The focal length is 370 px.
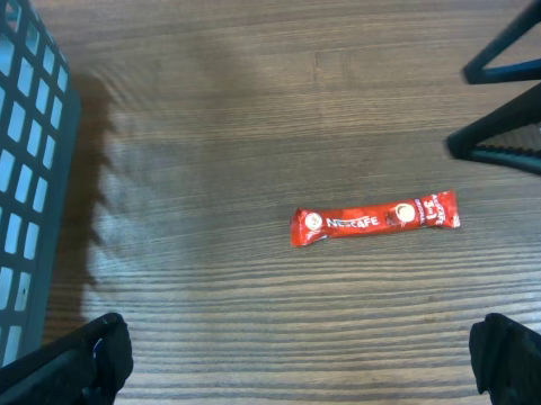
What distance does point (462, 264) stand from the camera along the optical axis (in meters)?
0.31

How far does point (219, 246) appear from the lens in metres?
0.33

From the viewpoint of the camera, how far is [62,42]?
0.41 meters

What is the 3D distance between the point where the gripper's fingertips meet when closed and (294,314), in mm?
222

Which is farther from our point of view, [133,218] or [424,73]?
[424,73]

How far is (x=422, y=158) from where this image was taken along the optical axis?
34.6 centimetres

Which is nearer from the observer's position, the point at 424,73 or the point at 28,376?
the point at 28,376

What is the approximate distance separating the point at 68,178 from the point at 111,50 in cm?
14.9

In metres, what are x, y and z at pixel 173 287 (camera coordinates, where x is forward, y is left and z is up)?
(0.321, 0.082, -0.073)

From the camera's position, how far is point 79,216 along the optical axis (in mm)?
347

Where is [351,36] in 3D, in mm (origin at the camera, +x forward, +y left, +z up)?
(396, -89, 183)

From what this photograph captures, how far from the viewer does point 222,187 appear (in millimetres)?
348

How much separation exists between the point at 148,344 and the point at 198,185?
5.64 inches

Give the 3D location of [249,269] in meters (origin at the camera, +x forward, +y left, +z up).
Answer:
(0.322, 0.017, -0.058)

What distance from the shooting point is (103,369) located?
8.8cm

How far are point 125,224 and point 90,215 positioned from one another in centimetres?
3.4

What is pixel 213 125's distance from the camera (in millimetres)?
369

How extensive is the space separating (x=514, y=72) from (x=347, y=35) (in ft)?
0.65

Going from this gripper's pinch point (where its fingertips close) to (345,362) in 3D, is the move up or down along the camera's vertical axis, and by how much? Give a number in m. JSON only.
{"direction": "down", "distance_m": 0.097}

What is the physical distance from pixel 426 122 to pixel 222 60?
0.730 ft

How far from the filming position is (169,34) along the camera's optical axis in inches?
16.08

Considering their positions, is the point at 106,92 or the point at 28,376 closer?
the point at 28,376

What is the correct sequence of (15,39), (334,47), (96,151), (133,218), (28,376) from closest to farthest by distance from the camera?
(28,376) < (15,39) < (133,218) < (96,151) < (334,47)

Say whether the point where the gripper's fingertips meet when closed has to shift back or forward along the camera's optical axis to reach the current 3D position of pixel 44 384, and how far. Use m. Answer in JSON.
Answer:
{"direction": "back", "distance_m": 0.024}

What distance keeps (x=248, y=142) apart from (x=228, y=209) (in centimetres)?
7.1

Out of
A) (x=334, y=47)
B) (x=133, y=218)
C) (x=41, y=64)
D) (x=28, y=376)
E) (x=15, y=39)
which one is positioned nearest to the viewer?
(x=28, y=376)

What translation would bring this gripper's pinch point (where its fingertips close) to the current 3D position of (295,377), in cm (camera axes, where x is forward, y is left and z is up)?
(19.8, -1.2, -10.7)
